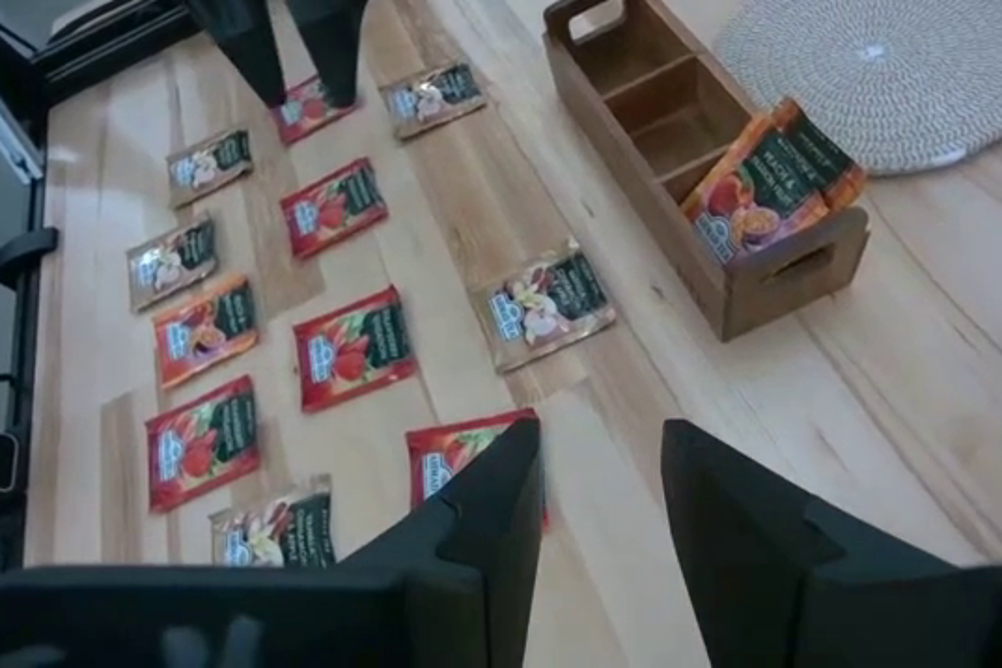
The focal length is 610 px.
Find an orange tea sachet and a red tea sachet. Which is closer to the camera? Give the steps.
Orange tea sachet: at (756, 202), depth ~ 30.8 cm
Red tea sachet: at (200, 435), depth ~ 37.9 cm
Depths: 30.8 < 37.9
Closer: orange tea sachet
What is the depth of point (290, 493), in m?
0.349
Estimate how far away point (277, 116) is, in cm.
51.8
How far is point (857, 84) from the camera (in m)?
0.380
